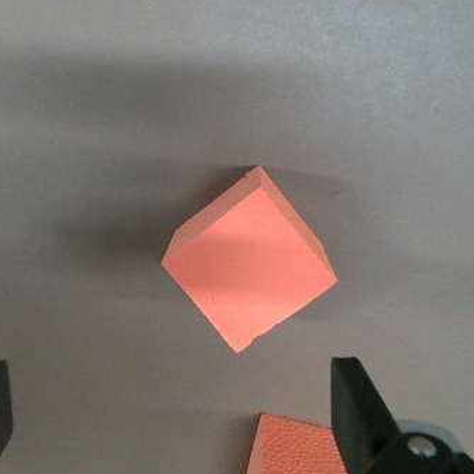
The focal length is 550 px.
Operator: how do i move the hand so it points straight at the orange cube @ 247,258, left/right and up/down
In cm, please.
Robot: Right: 3.1cm and up: 0.7cm.
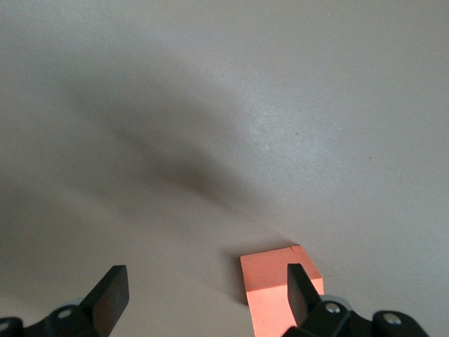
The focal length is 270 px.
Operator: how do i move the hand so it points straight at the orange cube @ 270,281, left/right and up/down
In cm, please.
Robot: Right: 4.8cm and down: 3.8cm.
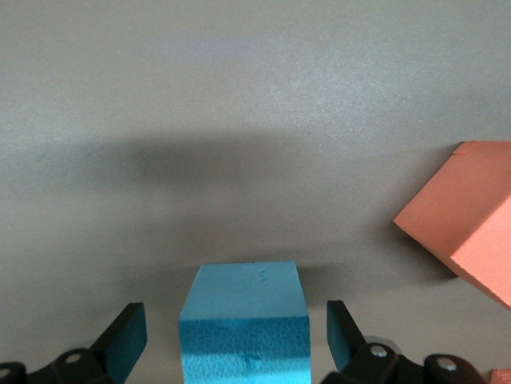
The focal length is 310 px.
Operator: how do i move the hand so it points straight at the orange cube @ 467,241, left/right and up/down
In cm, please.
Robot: Right: 9.8cm and up: 4.4cm.
